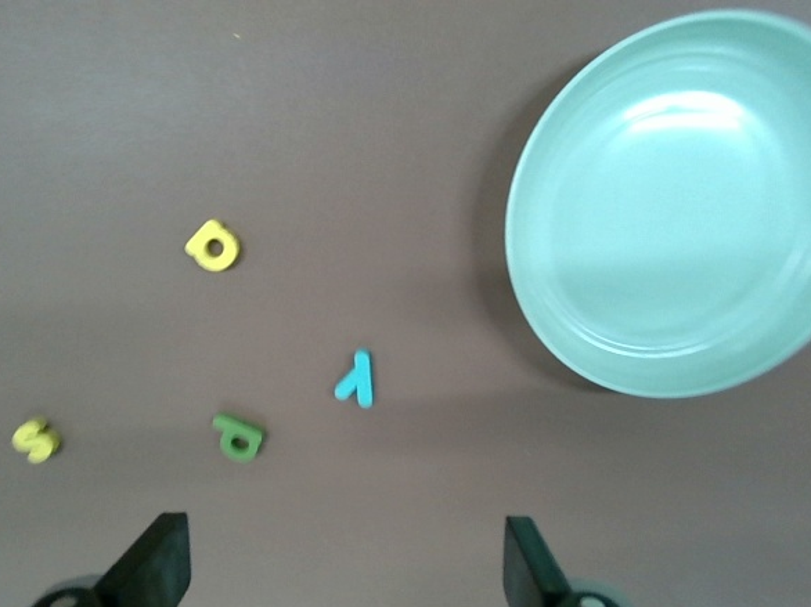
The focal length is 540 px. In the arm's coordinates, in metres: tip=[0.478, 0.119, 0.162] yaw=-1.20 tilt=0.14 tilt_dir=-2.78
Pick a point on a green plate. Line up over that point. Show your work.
Green plate: pixel (681, 201)
Where the gripper would land: (365, 364)
Gap right in the picture: about 0.179 m
Gap up in the picture: about 0.094 m
Picture right, in the arm's axes = (cos(yaw), sin(yaw)) = (cos(-1.20), sin(-1.20)) = (0.362, -0.932)
Picture up, in the arm's axes = (-sin(yaw), cos(yaw)) = (0.932, 0.362)
Move = gap right * picture right + gap up * picture up = 0.179 * (0.362, -0.932) + 0.094 * (0.932, 0.362) = (0.152, -0.133) m
New position = tip + move = (0.478, 0.119) + (0.152, -0.133) = (0.630, -0.014) m
Length of the move = sqrt(0.152^2 + (-0.133)^2) = 0.202 m
Lined up before moving (within 0.02 m)? 0.202 >= 0.02, so no
